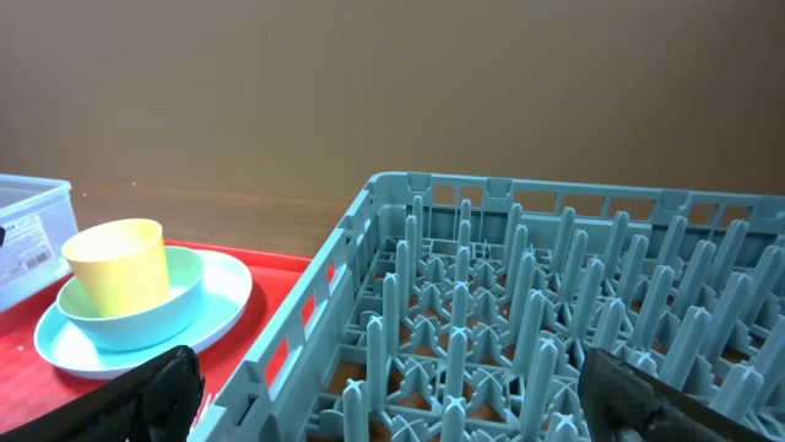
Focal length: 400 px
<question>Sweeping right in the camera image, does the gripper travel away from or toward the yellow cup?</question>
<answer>away from</answer>
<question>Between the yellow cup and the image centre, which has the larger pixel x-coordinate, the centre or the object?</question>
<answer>the centre</answer>
